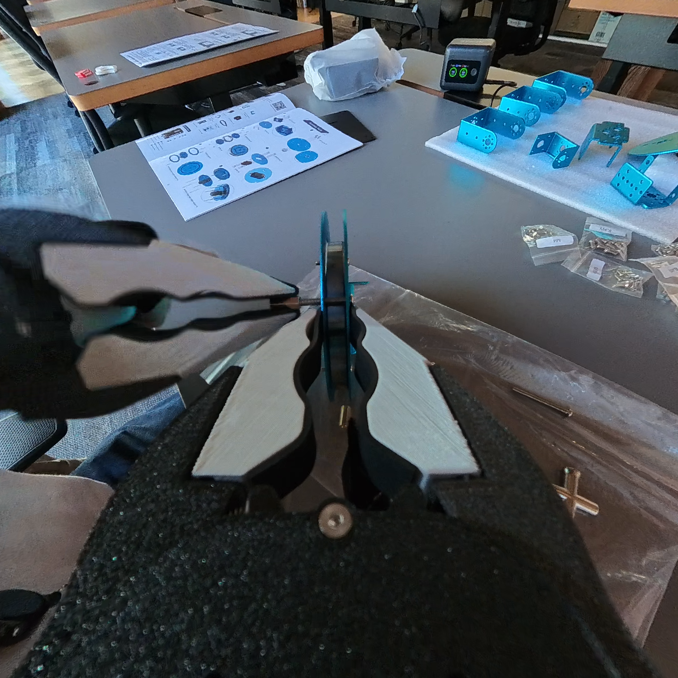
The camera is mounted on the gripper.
What is the depth value of the surface at (629, 530), in centimeters? A rough figure will do. Leave out the unit.

16

Which is the far one, the surface at (292, 539) or the surface at (239, 201)?

surface at (239, 201)

What's the range from the camera to the surface at (495, 297), in centimeters? A rough figure will do. Leave out the unit.

26

Tell me if the surface at (670, 437) is beyond 30 cm from the camera. Answer yes or no.

no

Give the depth of the surface at (459, 53) relative to the camera. (in centimeters) A rough figure will do. Leave out the unit.

48

What's the camera's distance to the surface at (455, 529), in centimeters? A rough figure will do. Leave out the unit.

5

